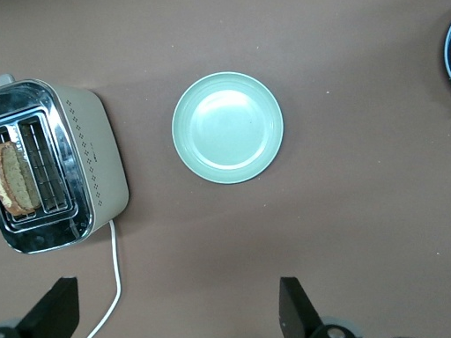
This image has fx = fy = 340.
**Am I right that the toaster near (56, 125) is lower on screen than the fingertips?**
No.

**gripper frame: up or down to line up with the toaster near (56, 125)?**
Up.

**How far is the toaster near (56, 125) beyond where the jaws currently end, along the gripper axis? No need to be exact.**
32 cm.

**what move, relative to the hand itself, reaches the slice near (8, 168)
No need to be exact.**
25 cm to the left, then 2 cm up, then 30 cm forward.

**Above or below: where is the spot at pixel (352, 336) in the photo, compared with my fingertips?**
Below.

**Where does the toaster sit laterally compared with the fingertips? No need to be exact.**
19 cm to the left.

